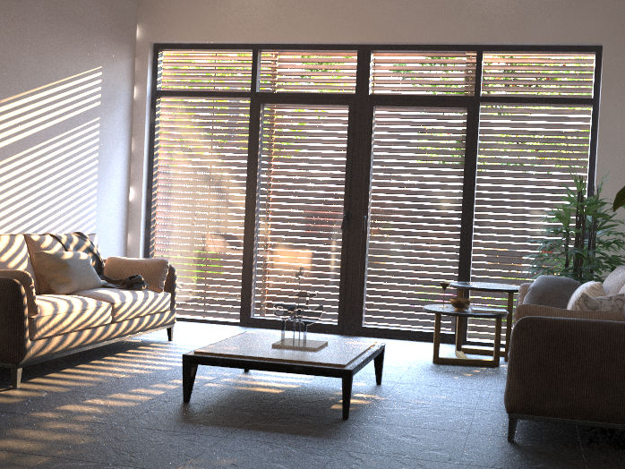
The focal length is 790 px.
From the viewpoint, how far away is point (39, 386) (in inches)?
201

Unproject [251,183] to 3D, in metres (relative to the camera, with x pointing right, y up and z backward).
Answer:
(-0.63, 0.53, -8.23)

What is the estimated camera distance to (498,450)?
4.03 m

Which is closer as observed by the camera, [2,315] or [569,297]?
[2,315]

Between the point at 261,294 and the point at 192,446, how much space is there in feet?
14.4

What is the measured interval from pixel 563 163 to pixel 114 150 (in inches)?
175

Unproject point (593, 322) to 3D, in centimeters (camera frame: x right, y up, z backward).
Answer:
(147, -46, -408)

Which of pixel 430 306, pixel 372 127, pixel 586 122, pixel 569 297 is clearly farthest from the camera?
pixel 372 127

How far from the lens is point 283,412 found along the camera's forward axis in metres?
4.67

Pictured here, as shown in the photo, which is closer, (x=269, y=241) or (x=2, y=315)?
(x=2, y=315)

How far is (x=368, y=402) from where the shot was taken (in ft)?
16.4

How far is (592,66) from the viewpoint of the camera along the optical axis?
7.40 m

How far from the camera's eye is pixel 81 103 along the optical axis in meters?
7.51

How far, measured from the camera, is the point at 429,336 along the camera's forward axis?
7738mm

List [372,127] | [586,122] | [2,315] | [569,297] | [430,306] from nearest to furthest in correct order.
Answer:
1. [2,315]
2. [569,297]
3. [430,306]
4. [586,122]
5. [372,127]

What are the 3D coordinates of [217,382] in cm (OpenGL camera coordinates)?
(-65, -101, -543)

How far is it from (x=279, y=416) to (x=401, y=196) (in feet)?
12.4

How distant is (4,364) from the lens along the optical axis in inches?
198

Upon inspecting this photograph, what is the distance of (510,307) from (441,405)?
2015 millimetres

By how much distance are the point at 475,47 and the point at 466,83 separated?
0.35 m

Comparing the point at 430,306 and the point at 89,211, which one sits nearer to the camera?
the point at 430,306

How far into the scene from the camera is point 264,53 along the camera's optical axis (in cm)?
825

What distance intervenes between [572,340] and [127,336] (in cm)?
361
